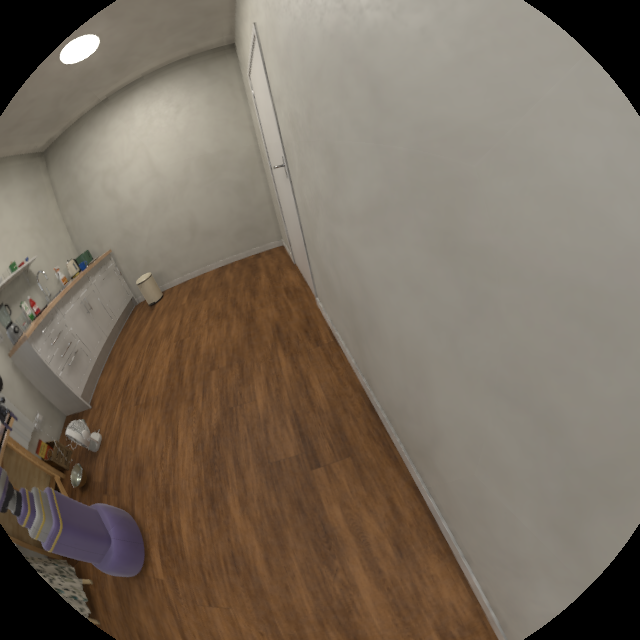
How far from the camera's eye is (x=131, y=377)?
4.755 ft

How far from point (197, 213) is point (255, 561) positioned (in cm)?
310.7

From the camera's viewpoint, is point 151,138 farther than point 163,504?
Yes

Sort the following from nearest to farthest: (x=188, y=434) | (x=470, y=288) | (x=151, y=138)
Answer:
(x=470, y=288)
(x=188, y=434)
(x=151, y=138)

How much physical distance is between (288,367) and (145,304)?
2.533m

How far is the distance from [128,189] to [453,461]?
3.508 metres

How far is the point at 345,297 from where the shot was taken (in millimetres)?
947

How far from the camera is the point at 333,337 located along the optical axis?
1.439 meters

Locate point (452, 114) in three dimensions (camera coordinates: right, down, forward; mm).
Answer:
(160, -249, 162)

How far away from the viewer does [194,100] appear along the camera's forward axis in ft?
4.645

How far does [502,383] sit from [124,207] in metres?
3.433

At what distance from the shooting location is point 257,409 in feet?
3.684

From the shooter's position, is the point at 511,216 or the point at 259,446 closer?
the point at 511,216

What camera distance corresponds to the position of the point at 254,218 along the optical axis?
2.562 meters

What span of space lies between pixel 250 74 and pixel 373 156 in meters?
1.987

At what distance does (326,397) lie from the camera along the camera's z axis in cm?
112.0

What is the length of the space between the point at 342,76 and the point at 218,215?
2569 millimetres

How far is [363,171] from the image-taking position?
1.398ft

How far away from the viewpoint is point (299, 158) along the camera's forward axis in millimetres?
827

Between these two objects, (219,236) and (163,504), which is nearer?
(163,504)

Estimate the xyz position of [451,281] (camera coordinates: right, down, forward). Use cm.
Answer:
(20.5, -6.0, 31.3)

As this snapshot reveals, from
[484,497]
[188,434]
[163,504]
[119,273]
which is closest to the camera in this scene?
[484,497]

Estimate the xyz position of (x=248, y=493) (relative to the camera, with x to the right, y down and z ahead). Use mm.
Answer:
(-317, 770, 775)
